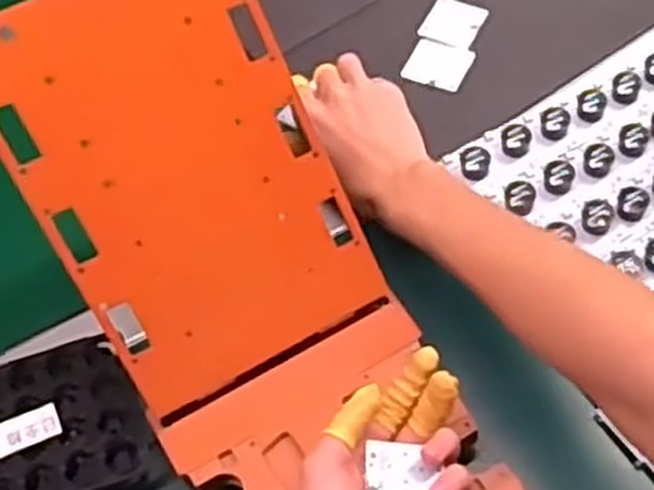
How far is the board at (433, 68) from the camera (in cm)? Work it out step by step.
Edges: (407, 58), (467, 74)
True span ≈ 5.1 cm
Span in the image = √((467 − 407)² + (74 − 58)²) = 62 px
Focal length ≈ 910 px
Depth = focal length × true span / span in the image = 910 × 5.1 / 62 = 74.9 cm
